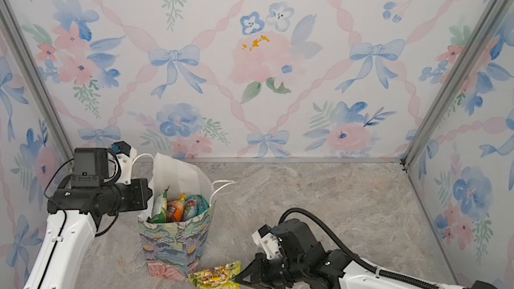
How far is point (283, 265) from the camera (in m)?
0.720
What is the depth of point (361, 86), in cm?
104.7
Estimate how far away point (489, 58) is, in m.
0.904
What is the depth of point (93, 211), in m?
0.569
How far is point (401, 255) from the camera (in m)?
0.997
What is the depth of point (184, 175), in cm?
88.5
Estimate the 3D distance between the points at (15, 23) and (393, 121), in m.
1.129
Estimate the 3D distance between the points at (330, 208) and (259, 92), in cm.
42.3
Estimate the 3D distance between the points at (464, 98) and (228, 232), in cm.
77.3
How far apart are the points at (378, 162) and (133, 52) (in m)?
0.887
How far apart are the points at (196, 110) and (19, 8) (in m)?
0.526
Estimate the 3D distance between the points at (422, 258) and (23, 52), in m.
1.226
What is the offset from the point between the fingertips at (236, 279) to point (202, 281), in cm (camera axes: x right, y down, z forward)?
-8.1, 0.2, -0.5
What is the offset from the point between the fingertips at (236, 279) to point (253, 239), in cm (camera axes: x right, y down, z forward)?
3.8, -9.5, -0.6
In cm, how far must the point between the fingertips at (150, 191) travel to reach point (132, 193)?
10.4
